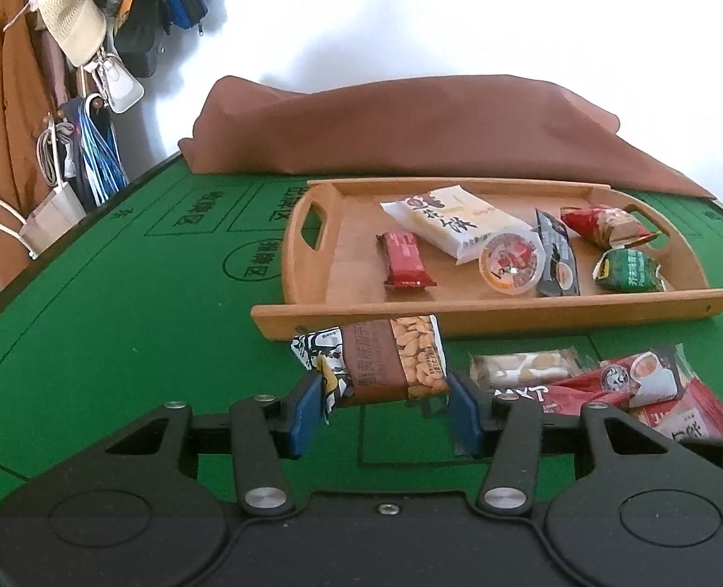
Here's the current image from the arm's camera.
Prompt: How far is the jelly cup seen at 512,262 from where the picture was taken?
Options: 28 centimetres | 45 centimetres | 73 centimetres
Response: 28 centimetres

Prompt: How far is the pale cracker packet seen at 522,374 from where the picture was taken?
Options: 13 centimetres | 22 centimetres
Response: 22 centimetres

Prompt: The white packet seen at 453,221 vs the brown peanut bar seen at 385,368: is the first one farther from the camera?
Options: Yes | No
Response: Yes

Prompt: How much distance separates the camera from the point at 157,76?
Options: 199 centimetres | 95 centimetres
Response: 95 centimetres

